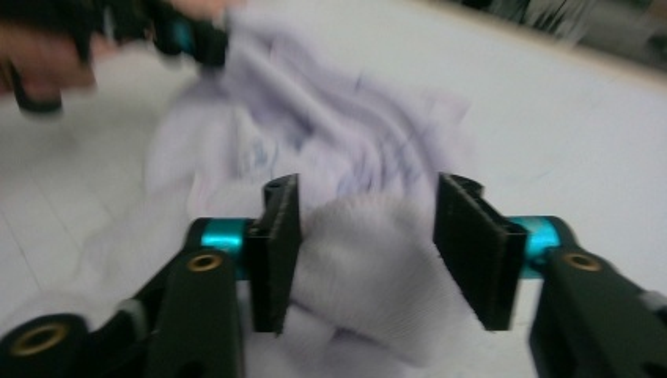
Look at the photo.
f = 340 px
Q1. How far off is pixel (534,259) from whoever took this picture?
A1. Pixel (534,259) sits about 2.9 inches away.

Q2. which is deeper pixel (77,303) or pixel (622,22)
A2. Farther: pixel (622,22)

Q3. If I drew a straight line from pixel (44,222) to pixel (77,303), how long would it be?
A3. Around 2.8 inches, point to point.

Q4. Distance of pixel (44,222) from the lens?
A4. Approximately 8.5 inches.

